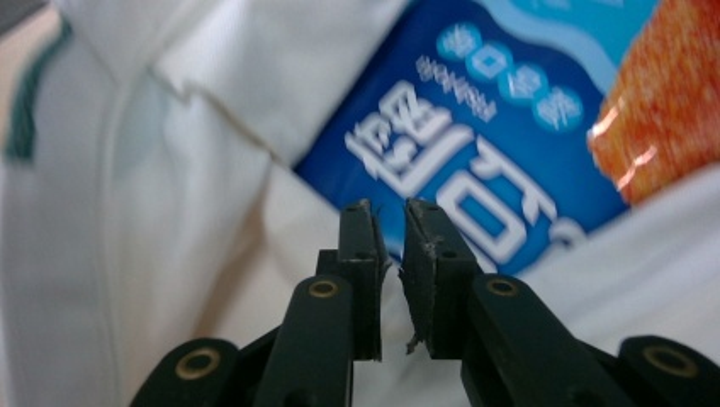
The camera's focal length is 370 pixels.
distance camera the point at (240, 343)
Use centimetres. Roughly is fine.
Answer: Roughly 12 centimetres.
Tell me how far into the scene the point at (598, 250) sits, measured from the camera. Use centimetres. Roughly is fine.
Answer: The depth is 12 centimetres.
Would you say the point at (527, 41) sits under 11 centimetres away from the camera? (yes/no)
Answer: No
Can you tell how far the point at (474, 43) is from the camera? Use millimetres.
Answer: Around 145 millimetres.
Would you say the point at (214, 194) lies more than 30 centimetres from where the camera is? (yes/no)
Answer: No
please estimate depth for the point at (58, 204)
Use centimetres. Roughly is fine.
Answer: 9 centimetres.
